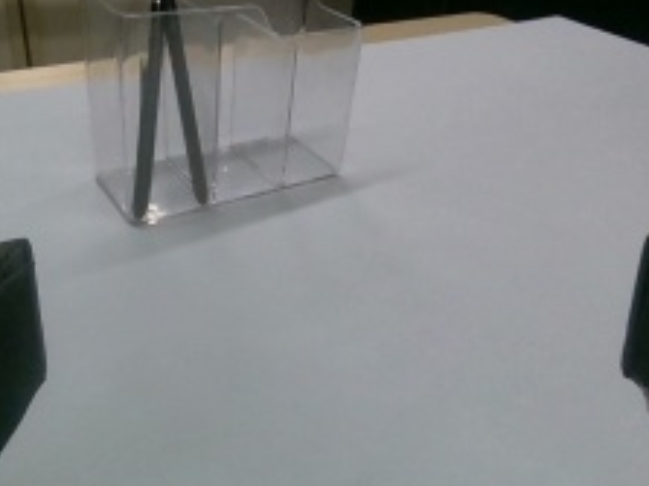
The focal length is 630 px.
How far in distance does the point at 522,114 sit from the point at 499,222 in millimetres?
163

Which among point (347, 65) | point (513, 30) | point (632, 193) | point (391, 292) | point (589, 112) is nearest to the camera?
point (391, 292)

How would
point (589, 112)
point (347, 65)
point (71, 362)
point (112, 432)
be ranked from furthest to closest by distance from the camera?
point (589, 112) > point (347, 65) > point (71, 362) > point (112, 432)

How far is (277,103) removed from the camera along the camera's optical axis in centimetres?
30.4

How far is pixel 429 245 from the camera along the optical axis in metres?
0.314

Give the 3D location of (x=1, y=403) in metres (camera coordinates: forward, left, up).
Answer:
(0.077, 0.041, -0.020)

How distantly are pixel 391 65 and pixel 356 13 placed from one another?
3.466 feet

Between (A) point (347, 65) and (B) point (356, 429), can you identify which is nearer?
(B) point (356, 429)

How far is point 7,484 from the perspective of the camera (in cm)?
18.3

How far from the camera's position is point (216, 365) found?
0.232m

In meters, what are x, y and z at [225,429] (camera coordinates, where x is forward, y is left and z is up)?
(0.210, 0.033, -0.062)

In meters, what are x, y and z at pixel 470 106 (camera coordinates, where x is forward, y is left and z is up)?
(0.471, -0.106, 0.101)

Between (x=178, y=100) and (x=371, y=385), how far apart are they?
0.144 meters

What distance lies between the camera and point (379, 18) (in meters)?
1.540

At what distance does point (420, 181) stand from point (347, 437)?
0.620 feet

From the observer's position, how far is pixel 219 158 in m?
0.301

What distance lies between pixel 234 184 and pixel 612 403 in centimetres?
18.9

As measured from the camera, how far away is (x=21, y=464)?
189mm

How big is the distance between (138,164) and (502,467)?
19.0 centimetres

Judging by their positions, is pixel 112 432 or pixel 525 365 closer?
pixel 112 432

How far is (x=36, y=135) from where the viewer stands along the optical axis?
1.180ft

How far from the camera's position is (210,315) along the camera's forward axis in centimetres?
25.4

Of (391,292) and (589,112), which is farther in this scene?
(589,112)
